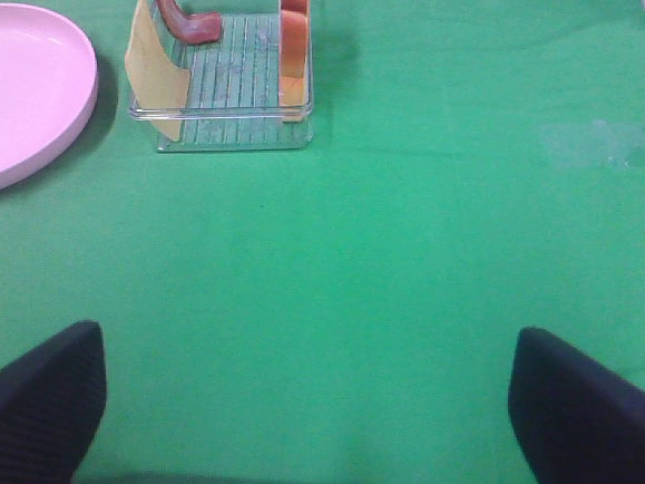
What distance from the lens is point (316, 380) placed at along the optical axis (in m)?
0.331

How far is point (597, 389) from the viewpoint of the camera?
94 millimetres

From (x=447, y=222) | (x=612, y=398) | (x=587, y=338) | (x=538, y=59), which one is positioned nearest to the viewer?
(x=612, y=398)

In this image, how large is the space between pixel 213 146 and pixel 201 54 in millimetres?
111

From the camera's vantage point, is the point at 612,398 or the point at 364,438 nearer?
the point at 612,398

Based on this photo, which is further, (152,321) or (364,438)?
(152,321)

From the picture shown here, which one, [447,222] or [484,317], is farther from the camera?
[447,222]

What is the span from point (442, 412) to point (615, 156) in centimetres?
24.1

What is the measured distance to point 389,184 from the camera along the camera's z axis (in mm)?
406

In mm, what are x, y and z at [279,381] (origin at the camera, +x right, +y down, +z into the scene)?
(-26, 82, 330)

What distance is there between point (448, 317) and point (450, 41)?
26.5 centimetres

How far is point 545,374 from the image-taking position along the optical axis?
0.358 feet

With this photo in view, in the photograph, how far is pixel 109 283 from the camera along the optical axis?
0.363 meters

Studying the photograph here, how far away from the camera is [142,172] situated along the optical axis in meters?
0.411

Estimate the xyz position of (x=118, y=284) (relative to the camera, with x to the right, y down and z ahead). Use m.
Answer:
(-0.132, 0.028, 0.362)

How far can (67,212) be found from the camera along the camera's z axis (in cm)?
39.2

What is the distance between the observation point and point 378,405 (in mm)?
324

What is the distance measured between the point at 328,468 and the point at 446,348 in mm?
98

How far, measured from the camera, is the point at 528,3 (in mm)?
520

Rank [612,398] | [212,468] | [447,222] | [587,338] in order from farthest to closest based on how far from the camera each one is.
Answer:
[447,222], [587,338], [212,468], [612,398]

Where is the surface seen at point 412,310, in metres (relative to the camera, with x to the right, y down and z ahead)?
(0.057, 0.043, 0.354)

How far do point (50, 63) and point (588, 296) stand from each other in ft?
1.459

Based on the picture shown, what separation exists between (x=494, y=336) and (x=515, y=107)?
200mm
